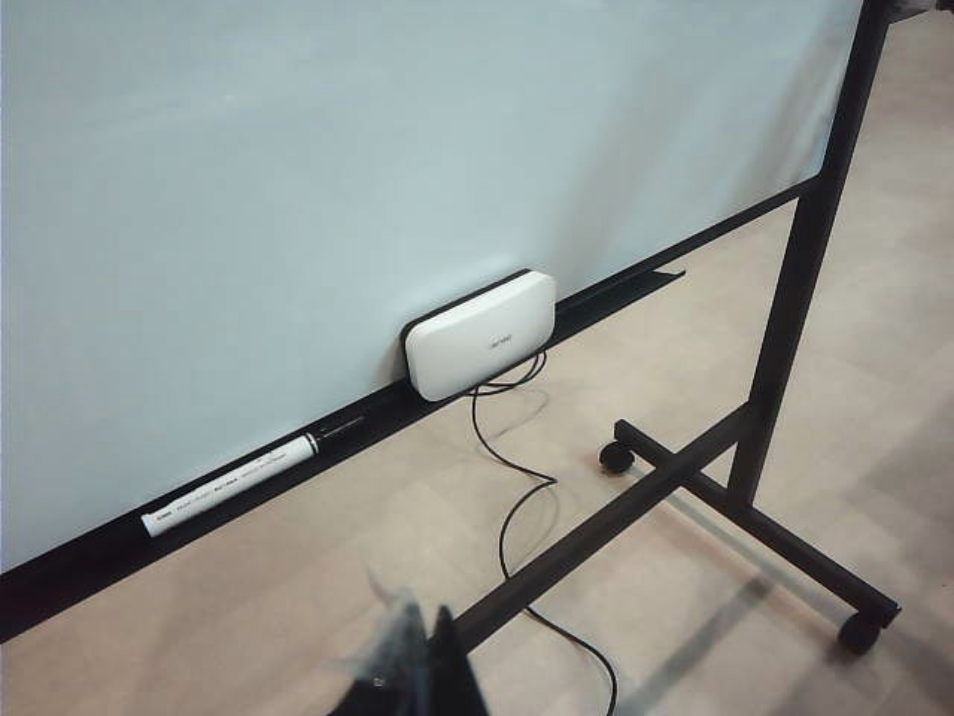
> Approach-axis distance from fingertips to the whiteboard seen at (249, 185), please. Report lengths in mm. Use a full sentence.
Only counting the approach direction, the whiteboard seen at (249, 185) is forward of the fingertip plane by 290 mm.
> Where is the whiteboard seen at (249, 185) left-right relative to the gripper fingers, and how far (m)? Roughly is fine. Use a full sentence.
Measured sideways from the fingers, the position of the whiteboard seen at (249, 185) is 0.12 m left.
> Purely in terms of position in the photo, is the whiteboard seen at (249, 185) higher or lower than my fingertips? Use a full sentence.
In the photo, the whiteboard seen at (249, 185) appears higher than the fingertips.
